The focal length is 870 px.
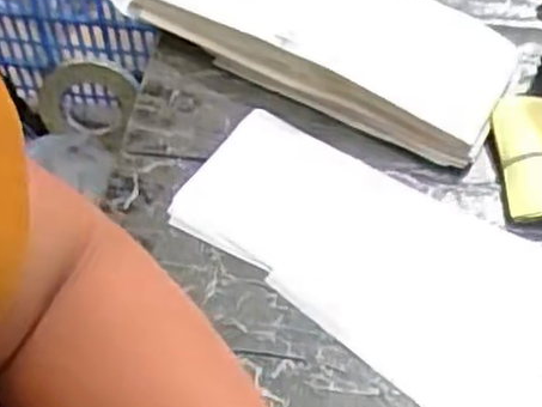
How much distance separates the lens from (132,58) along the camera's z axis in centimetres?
107.3

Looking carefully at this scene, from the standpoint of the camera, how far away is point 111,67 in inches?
43.04

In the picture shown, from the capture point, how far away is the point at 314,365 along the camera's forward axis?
48.6 centimetres

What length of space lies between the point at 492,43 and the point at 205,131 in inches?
8.30

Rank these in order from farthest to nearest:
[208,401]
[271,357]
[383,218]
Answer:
[383,218]
[271,357]
[208,401]

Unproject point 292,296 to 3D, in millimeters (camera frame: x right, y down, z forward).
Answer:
(13, 54, 511)

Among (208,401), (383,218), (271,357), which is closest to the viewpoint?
(208,401)

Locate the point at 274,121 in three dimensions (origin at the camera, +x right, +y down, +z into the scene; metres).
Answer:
(0.002, -0.055, 0.585)

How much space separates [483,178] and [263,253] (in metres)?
0.15

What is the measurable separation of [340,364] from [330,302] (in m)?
0.04

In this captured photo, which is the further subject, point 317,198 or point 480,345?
point 317,198

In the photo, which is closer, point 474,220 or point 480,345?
point 480,345

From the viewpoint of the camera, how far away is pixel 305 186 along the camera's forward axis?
560 millimetres

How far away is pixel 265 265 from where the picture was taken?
20.56 inches

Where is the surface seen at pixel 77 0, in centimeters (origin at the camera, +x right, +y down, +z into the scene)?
(-22.6, -23.7, 102.9)

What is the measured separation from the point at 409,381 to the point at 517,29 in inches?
12.08

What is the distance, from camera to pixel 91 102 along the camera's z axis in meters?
1.14

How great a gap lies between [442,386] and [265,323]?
10.6 centimetres

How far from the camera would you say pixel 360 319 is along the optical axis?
50.0 centimetres

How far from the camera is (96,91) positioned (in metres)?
1.13

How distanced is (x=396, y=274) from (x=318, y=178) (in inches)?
3.41

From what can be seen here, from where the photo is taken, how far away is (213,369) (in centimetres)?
36.6

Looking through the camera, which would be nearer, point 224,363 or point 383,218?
point 224,363
